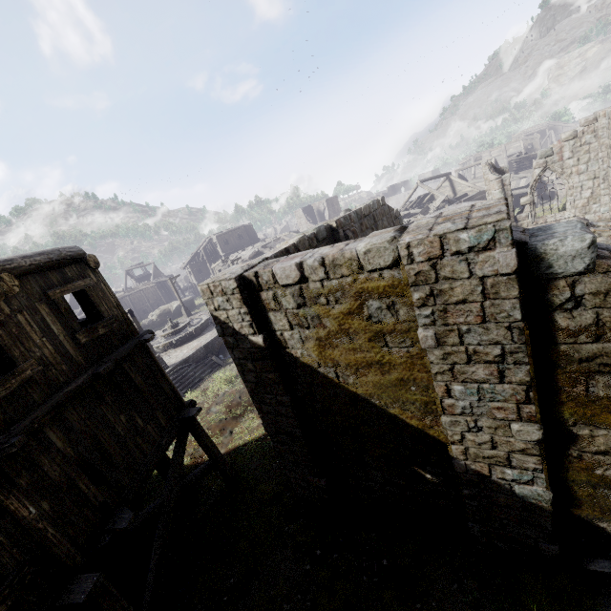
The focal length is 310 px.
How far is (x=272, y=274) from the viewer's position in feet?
19.8

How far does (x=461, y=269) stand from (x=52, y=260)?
8.76m

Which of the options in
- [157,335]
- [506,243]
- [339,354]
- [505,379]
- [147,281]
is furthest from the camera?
[147,281]

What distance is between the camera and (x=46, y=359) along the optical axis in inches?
258

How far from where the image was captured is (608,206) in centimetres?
1711

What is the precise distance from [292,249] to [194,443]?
1162 cm

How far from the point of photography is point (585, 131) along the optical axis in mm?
16406

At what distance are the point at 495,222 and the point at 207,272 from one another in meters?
50.6

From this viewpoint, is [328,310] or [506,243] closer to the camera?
[506,243]

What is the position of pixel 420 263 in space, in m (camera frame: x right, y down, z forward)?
(1.57, -0.58, 4.16)

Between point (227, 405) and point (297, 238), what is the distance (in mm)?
12233

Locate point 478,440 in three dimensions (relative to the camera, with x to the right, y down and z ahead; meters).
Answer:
(2.82, 2.20, 4.98)

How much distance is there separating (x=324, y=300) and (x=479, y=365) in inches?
106

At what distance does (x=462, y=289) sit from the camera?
4.05 m

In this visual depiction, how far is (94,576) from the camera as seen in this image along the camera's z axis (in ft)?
18.2

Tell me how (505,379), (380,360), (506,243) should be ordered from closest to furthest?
(506,243)
(505,379)
(380,360)

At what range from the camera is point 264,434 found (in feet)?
46.5

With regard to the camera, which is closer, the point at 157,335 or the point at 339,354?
the point at 339,354

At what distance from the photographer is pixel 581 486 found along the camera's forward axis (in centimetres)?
477

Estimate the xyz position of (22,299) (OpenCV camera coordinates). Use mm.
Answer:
(-5994, -131, 6469)

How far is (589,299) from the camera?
3.71 m

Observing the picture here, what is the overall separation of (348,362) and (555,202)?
32.9 m
